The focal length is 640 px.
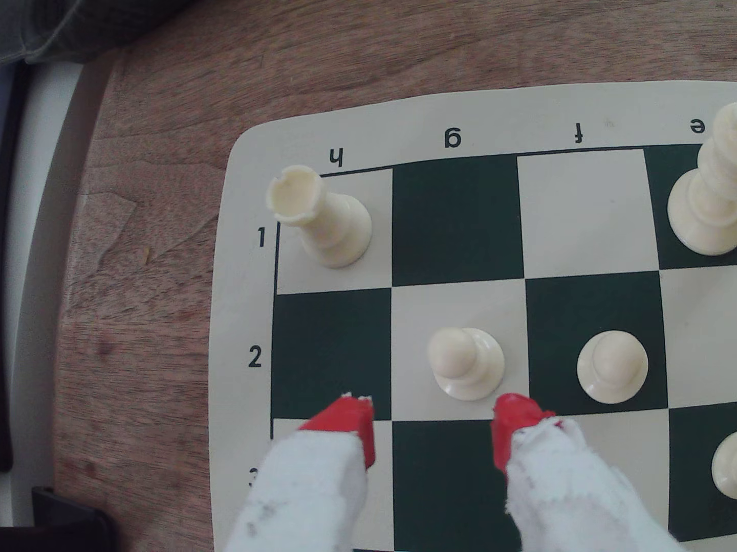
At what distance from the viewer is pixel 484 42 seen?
0.190 m

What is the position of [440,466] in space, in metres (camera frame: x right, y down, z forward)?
(0.019, 0.051, 0.162)

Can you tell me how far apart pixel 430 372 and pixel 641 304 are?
0.197 feet

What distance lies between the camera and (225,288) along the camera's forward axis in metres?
0.197

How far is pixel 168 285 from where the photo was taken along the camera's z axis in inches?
8.14

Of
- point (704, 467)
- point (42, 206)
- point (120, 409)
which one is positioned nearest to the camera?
point (704, 467)

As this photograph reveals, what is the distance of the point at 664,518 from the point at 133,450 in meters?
0.170

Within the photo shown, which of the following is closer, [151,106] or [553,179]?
[553,179]

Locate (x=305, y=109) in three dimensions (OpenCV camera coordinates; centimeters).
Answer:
(-2.2, -5.6, 20.5)

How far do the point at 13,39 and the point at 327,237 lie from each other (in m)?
0.264

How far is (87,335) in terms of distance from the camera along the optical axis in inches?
8.50

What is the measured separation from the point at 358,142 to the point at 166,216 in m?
0.075

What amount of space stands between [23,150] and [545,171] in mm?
265

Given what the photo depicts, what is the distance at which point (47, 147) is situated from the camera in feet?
0.883

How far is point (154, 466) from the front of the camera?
19.2 cm

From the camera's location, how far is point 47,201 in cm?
25.9

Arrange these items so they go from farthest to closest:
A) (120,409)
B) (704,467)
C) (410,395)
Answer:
(120,409) → (410,395) → (704,467)

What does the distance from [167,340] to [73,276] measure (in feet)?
0.201

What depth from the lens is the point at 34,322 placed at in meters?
0.243

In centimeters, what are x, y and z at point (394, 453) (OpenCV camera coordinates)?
(0.7, 4.8, 16.7)

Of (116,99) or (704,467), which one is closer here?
(704,467)

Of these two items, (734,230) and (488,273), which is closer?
(734,230)

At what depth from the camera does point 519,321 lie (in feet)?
0.541
